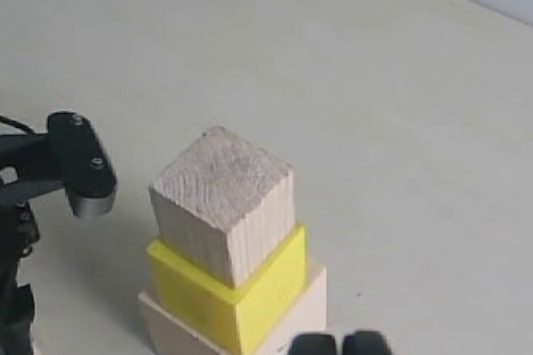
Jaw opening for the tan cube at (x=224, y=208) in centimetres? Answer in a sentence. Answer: Width-wise, the tan cube at (x=224, y=208) comes in at 6.7 centimeters.
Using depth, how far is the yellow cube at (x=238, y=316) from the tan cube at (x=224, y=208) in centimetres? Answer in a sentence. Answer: The distance of the yellow cube at (x=238, y=316) from the tan cube at (x=224, y=208) is about 6.5 centimeters.
